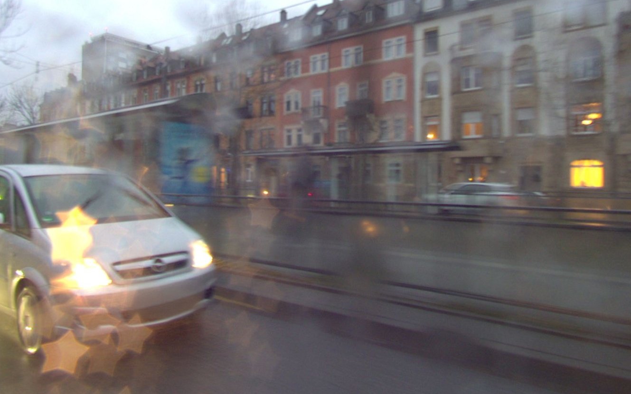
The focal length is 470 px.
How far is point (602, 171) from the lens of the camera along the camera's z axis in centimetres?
3676

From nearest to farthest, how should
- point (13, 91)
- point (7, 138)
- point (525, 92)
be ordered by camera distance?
point (7, 138), point (525, 92), point (13, 91)

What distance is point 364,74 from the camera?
42.7 m

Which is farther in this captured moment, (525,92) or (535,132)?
(535,132)

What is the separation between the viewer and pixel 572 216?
15.3 metres

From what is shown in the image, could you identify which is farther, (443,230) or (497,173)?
(497,173)

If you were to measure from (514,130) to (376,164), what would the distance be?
11.5 metres

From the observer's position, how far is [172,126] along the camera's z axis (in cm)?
812

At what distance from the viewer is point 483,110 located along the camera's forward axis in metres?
35.6

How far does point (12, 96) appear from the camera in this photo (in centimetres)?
3694

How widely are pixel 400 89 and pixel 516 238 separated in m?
29.7

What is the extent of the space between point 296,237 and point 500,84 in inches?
1254

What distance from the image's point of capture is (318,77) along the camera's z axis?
4598cm

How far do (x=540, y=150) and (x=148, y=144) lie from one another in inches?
1276

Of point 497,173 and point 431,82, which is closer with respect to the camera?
point 497,173

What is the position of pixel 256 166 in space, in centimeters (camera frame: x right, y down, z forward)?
(-268, -136, 2143)

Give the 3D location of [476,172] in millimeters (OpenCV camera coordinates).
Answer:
(12290, -1905, 37153)

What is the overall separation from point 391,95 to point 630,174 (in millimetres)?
17948

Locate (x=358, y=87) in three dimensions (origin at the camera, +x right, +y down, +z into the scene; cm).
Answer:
(396, -979, 4334)

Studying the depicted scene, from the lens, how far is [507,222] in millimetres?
15650

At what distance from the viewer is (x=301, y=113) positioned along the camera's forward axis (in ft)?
154

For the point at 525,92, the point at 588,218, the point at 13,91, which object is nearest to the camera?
the point at 588,218

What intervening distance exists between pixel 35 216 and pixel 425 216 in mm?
13567
